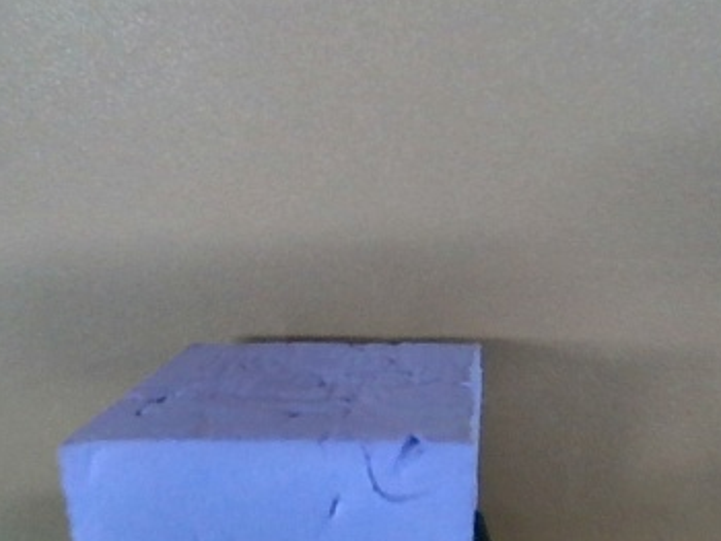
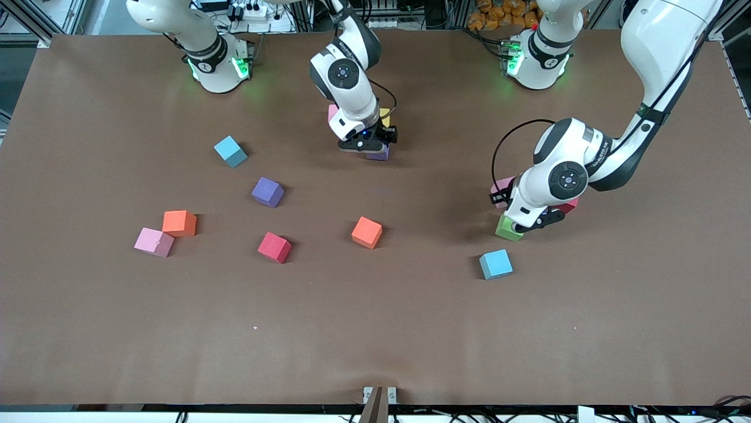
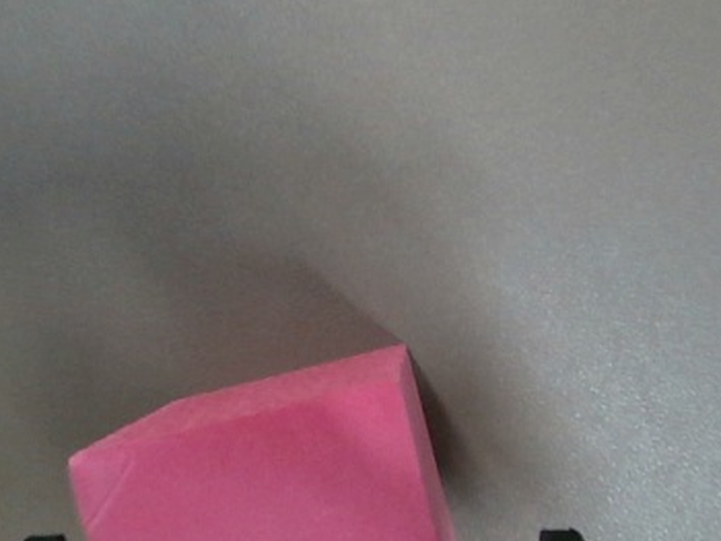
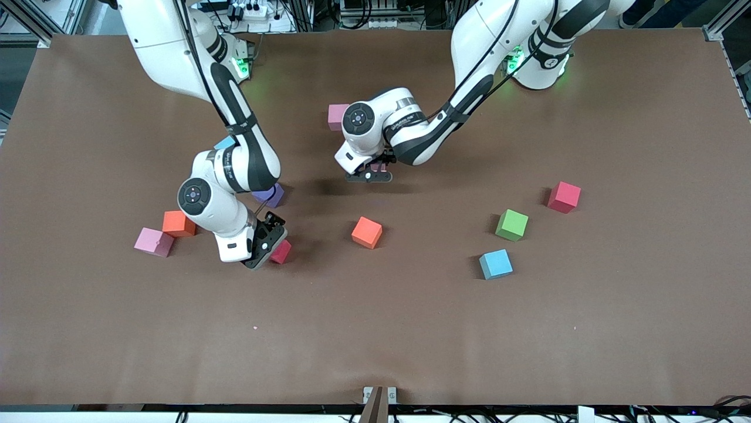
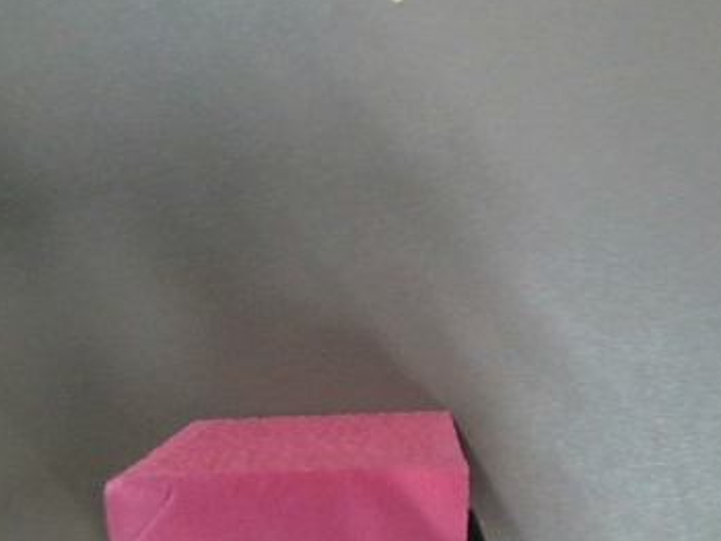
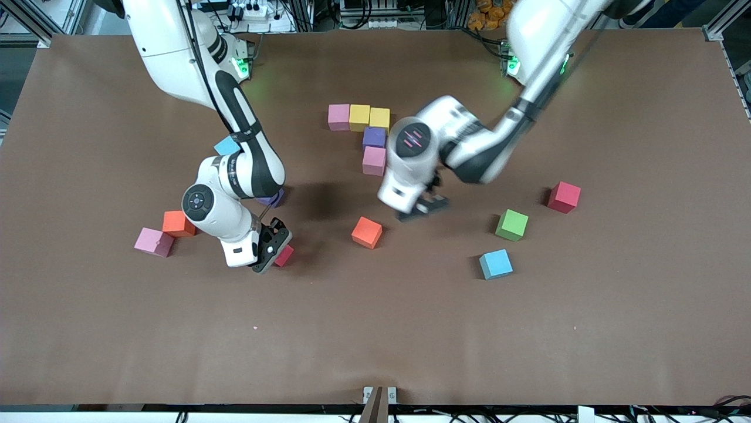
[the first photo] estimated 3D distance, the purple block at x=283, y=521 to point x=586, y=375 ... 84 mm
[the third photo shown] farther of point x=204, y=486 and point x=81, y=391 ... point x=81, y=391
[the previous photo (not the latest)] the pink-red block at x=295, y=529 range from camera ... 124 mm
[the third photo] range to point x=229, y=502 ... 132 mm
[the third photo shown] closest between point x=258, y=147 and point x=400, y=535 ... point x=400, y=535
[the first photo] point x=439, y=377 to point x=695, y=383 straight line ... 63 mm
